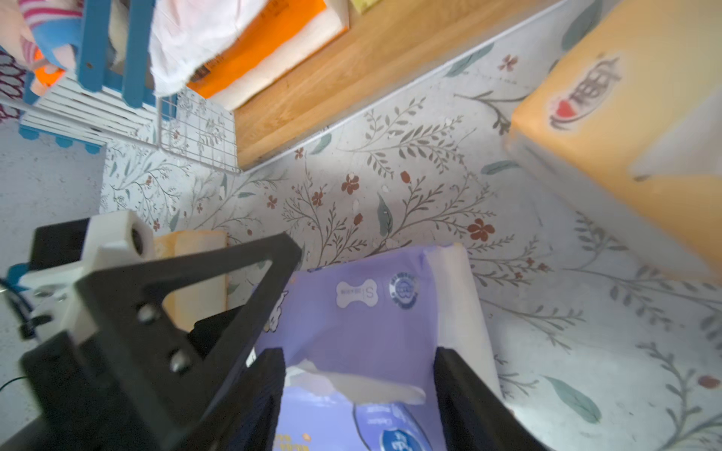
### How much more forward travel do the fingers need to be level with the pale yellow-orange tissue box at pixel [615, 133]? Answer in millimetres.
39 mm

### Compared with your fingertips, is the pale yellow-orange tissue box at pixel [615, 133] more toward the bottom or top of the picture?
Top

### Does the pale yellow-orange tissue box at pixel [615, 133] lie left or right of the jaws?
Right

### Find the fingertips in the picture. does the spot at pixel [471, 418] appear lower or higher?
Lower

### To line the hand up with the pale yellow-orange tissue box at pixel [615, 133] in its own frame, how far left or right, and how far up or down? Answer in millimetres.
98 mm to the right; 73 mm up

